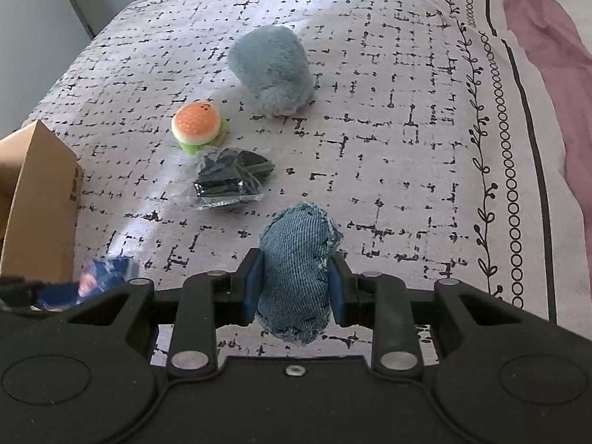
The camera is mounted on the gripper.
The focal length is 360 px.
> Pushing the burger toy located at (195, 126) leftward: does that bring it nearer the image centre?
no
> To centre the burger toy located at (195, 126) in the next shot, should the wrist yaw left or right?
left
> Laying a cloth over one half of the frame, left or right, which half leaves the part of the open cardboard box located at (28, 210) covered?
left
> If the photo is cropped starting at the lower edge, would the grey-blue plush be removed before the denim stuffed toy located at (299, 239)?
no
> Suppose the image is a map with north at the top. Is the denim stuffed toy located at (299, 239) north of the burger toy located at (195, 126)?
no
